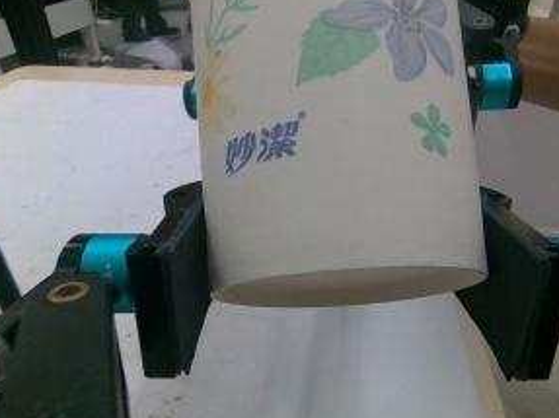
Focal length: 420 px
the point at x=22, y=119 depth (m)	0.46
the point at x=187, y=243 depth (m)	0.07
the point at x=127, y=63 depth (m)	1.88
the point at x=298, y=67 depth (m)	0.06
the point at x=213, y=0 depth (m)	0.08
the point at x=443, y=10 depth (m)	0.07
